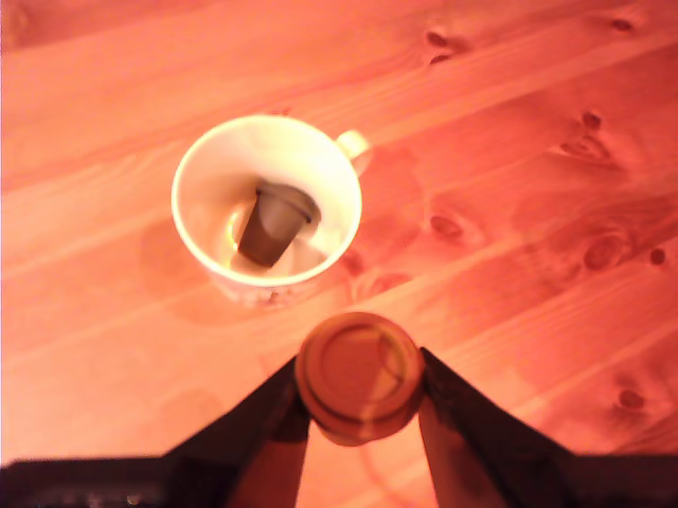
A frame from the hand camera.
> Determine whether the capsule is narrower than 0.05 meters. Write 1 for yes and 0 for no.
1
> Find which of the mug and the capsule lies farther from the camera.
mug
